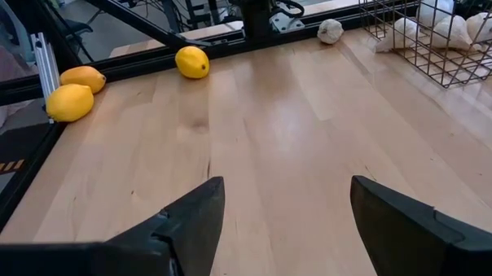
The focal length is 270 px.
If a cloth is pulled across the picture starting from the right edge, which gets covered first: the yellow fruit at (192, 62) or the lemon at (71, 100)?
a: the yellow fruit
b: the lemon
a
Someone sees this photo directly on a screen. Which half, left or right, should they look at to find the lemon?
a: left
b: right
a
